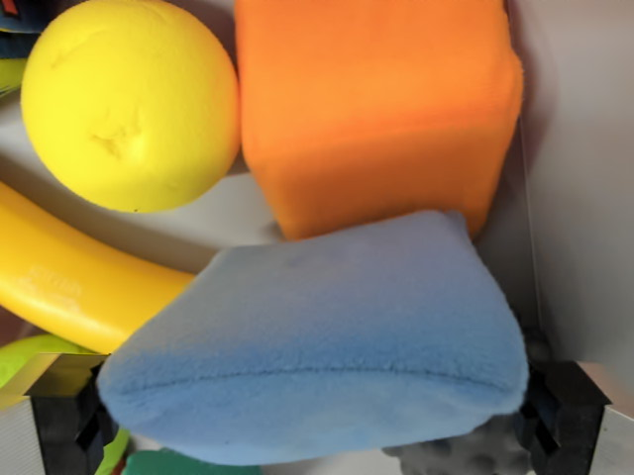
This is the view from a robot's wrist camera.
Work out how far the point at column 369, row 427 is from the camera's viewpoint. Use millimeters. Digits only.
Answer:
97
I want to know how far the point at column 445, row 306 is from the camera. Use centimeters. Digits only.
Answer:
8.9
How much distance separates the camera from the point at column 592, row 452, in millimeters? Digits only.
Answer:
94
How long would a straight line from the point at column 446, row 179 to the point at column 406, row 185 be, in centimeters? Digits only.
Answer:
1.1
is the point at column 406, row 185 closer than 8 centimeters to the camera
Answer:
no
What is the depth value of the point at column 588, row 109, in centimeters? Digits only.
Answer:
12.2
